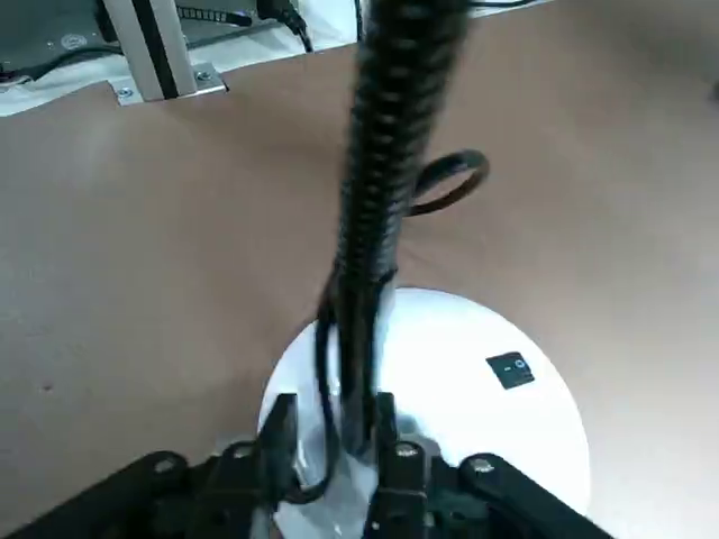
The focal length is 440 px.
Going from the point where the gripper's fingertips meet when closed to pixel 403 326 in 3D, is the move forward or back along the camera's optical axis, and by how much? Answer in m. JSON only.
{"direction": "forward", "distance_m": 0.054}

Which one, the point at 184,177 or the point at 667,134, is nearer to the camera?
the point at 184,177

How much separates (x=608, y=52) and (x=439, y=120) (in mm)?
224

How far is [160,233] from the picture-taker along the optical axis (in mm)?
256

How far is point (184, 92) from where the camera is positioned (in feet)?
1.086

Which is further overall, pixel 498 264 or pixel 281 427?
pixel 498 264

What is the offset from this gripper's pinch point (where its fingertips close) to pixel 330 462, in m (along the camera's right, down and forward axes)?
(-0.003, 0.021, 0.011)

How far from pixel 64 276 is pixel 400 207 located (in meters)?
0.230

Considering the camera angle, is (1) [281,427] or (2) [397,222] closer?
(2) [397,222]

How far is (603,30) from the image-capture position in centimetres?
45.4

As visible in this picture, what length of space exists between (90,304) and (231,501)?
18.6 centimetres

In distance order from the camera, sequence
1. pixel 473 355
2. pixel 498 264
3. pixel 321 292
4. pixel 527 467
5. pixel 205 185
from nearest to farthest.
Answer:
pixel 527 467 < pixel 473 355 < pixel 321 292 < pixel 498 264 < pixel 205 185

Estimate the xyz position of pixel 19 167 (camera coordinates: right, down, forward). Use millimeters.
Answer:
(-223, -70, 281)

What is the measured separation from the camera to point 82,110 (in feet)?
1.047

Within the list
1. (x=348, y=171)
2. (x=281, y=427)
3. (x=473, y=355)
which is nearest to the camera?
(x=348, y=171)

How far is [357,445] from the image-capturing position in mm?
158

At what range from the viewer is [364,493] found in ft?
0.532

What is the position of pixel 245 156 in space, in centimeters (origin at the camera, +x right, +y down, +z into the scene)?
(-8.0, -8.2, 29.9)

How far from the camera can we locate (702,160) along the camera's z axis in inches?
13.00

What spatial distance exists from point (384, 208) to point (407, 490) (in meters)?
0.057

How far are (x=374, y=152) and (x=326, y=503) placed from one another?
142mm

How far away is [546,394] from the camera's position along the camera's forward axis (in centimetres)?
19.3

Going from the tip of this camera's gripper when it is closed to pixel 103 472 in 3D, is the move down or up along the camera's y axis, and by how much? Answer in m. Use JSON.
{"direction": "down", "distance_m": 0.031}

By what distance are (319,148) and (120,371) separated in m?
0.191

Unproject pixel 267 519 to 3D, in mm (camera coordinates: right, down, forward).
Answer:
(-23, 61, 108)

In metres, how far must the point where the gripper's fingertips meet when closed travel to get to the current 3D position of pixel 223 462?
0.057

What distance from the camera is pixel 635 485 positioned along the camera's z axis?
188mm
